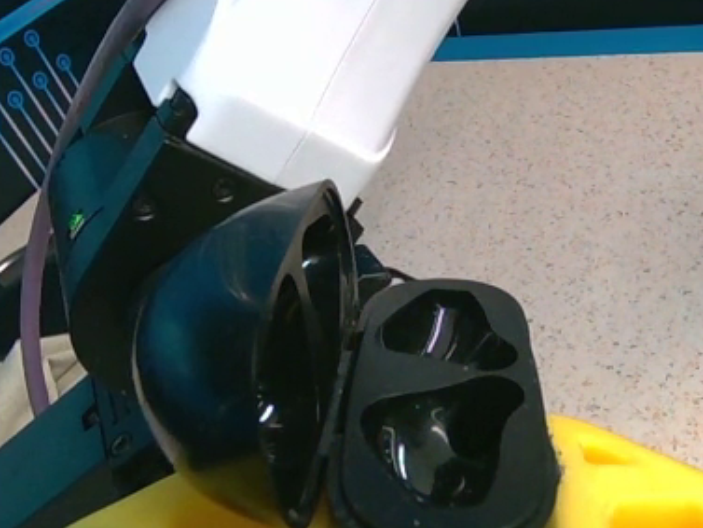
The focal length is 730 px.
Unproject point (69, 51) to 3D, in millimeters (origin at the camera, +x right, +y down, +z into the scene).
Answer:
(-306, -233, 810)

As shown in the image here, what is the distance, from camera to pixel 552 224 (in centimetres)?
52.2

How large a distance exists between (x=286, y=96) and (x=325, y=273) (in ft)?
0.283

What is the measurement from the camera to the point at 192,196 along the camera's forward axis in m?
0.165

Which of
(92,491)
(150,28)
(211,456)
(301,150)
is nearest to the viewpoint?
(211,456)

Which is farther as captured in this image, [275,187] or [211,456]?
[275,187]

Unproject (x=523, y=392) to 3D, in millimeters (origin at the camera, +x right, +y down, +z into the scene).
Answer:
(18, 13, 74)

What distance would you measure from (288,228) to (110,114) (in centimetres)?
13.7

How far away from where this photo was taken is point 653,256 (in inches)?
18.51

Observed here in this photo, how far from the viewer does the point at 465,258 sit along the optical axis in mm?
524

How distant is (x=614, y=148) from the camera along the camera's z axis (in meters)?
0.562

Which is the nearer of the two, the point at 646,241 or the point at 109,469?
the point at 109,469

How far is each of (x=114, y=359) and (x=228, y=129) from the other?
6.1 cm

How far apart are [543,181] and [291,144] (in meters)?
0.425

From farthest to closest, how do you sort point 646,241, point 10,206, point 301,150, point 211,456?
point 10,206, point 646,241, point 301,150, point 211,456

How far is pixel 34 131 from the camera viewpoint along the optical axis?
78.3cm

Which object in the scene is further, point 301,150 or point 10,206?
point 10,206

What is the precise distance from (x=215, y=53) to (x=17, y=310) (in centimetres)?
50.4

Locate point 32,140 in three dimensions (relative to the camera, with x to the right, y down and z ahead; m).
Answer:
(-0.330, -0.130, 0.784)

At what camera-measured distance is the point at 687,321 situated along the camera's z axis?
42.5 centimetres

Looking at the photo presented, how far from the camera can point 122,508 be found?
0.072m

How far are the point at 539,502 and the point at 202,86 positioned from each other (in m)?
0.123

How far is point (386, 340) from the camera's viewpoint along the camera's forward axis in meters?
0.084
